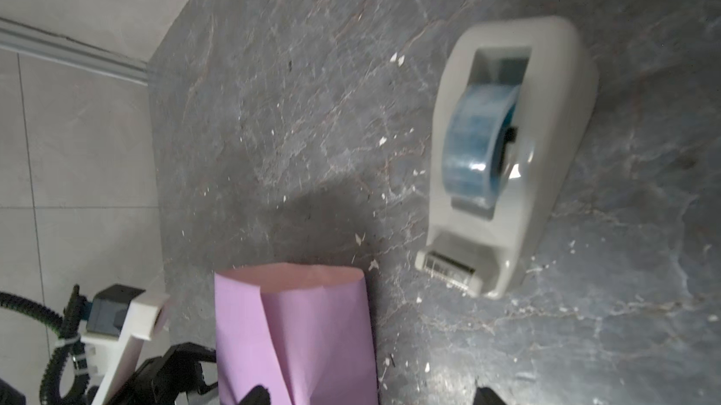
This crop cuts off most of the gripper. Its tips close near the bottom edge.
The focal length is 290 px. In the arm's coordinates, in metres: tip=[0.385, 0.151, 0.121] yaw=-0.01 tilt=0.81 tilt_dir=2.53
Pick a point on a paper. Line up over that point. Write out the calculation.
Paper: at (318, 355)
Spot straight below the gripper: (487, 315)
Error right in the image ≈ -0.084 m
Error up in the image ≈ -0.026 m
Image right, in the arm's axes = (cos(yaw), sin(yaw)) = (cos(-0.01), sin(-0.01)) = (1.000, -0.010)
Image up, in the arm's axes = (-sin(yaw), cos(yaw)) = (0.010, 1.000)
Move = error right × image right + error up × image up = -0.084 × (1.000, -0.010) + (-0.026) × (0.010, 1.000) = (-0.084, -0.025) m
Goal = tip + move = (0.385, 0.151) + (-0.084, -0.025) = (0.301, 0.126) m
Length of the move = √((-0.084)² + (-0.025)²) = 0.088 m
Lined up before moving (within 0.02 m)? 0.088 ≥ 0.02, so no
